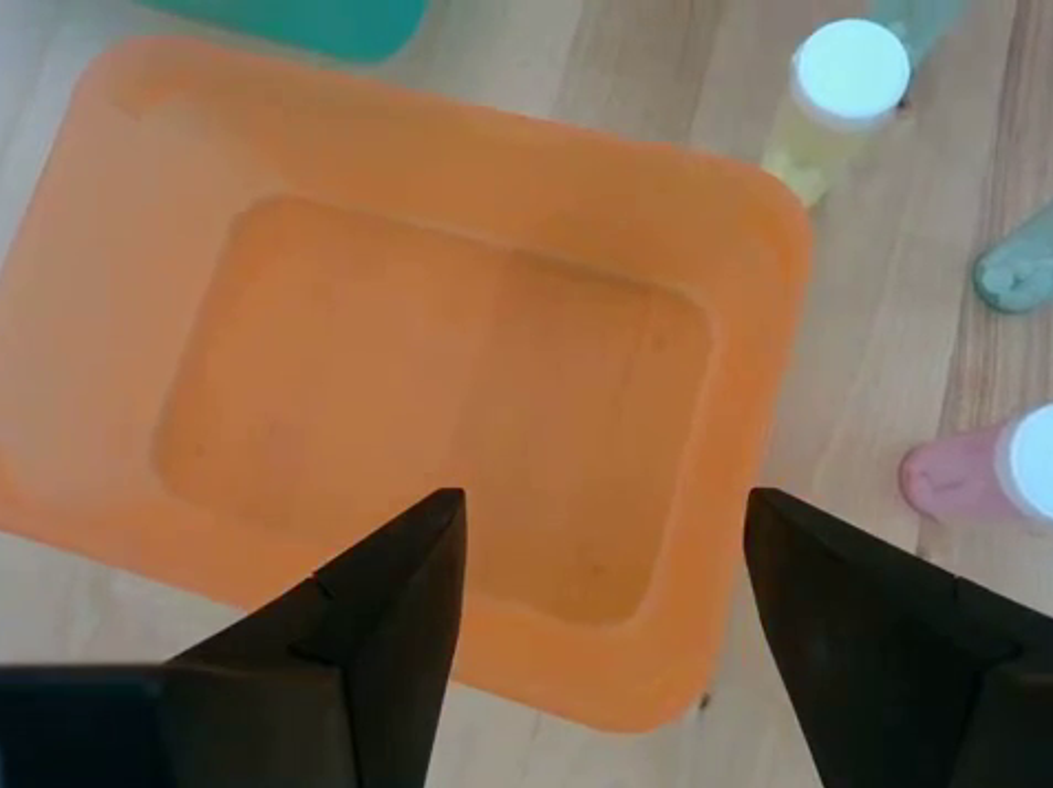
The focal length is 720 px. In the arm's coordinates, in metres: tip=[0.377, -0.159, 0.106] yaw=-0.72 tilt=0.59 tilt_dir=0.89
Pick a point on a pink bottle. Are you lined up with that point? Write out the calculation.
Pink bottle: at (1043, 466)
Spot straight below the gripper: (580, 553)
Gap right in the image ≈ 0.099 m
Gap up in the image ≈ 0.015 m
Image right, in the arm's axes = (cos(yaw), sin(yaw)) = (cos(-0.72), sin(-0.72)) = (0.752, -0.659)
Image up, in the arm's axes = (-sin(yaw), cos(yaw)) = (0.659, 0.752)
Move = gap right × image right + gap up × image up = 0.099 × (0.752, -0.659) + 0.015 × (0.659, 0.752) = (0.084, -0.054) m
Goal = tip + move = (0.377, -0.159) + (0.084, -0.054) = (0.461, -0.213) m
Length of the move = √(0.084² + (-0.054)²) = 0.100 m
Lined up (within 0.02 m)? 0.100 ≥ 0.02, so no
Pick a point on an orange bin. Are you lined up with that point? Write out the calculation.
Orange bin: at (369, 294)
Spot straight below the gripper: (580, 553)
Gap right in the image ≈ -0.068 m
Gap up in the image ≈ 0.084 m
Image right, in the arm's axes = (cos(yaw), sin(yaw)) = (cos(-0.72), sin(-0.72)) = (0.752, -0.659)
Image up, in the arm's axes = (-sin(yaw), cos(yaw)) = (0.659, 0.752)
Move = gap right × image right + gap up × image up = -0.068 × (0.752, -0.659) + 0.084 × (0.659, 0.752) = (0.004, 0.108) m
Goal = tip + move = (0.377, -0.159) + (0.004, 0.108) = (0.381, -0.051) m
Length of the move = √(0.004² + 0.108²) = 0.108 m
Lined up (within 0.02 m)? 0.108 ≥ 0.02, so no
